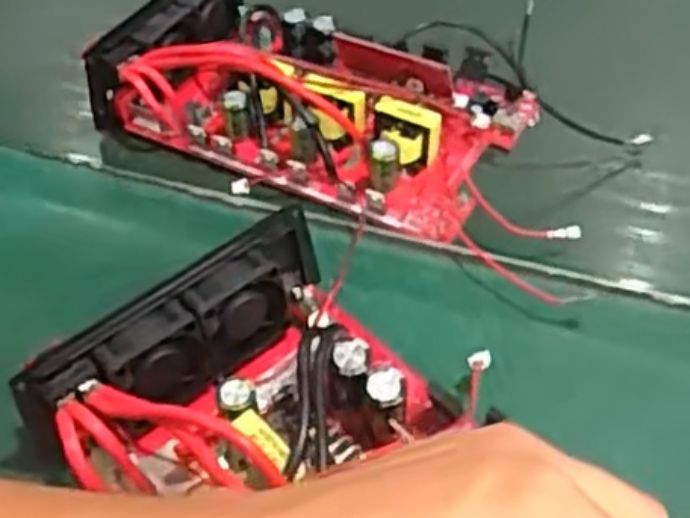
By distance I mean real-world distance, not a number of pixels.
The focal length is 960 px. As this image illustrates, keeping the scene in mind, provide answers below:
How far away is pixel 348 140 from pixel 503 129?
8.7 centimetres

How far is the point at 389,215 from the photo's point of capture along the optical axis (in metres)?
0.486

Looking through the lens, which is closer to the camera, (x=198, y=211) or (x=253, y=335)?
(x=253, y=335)

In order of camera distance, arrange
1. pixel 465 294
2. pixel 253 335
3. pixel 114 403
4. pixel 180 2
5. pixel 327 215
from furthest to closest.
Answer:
1. pixel 180 2
2. pixel 327 215
3. pixel 465 294
4. pixel 253 335
5. pixel 114 403

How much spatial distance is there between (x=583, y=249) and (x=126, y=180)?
24.0 centimetres

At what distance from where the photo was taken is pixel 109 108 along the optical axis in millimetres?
536

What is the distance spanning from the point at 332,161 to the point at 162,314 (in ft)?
0.554

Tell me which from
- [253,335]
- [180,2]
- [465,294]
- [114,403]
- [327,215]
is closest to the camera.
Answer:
[114,403]

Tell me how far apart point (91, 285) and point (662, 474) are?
0.269 m

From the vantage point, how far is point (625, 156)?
0.517 m

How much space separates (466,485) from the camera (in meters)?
0.248

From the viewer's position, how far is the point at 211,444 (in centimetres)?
34.3

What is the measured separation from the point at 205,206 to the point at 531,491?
0.954ft

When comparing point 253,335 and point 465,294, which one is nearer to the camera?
point 253,335

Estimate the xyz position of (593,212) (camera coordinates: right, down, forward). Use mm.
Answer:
(125, -24, 488)

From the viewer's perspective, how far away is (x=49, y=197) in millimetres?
492

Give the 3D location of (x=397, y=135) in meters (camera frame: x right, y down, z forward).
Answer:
(0.027, -0.064, 0.490)

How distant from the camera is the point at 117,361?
36.1 centimetres

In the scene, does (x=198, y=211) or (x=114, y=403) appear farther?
(x=198, y=211)

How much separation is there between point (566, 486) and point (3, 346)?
287 millimetres

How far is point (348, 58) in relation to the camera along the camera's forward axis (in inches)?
21.14

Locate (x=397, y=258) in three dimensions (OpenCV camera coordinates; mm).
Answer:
(25, -1, 460)

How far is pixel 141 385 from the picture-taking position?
1.210 ft
